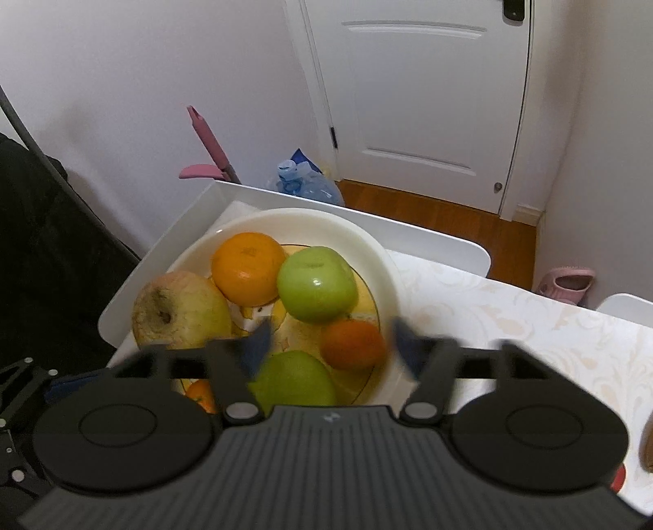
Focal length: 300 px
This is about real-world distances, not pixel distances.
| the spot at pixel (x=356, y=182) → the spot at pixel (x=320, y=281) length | 134.0 centimeters. |
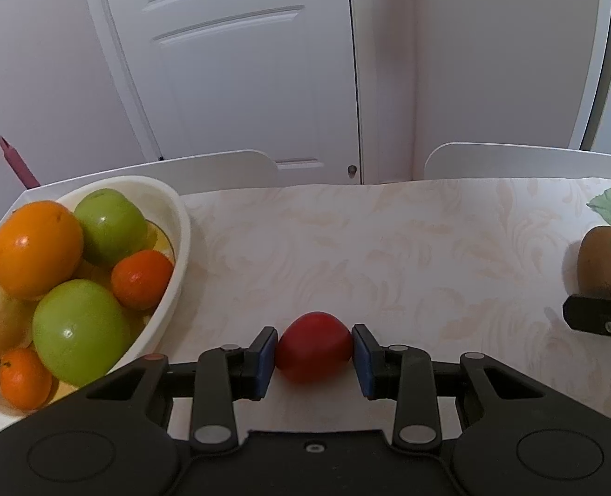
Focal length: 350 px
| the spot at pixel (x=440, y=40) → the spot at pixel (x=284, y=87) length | 53.6 centimeters. |
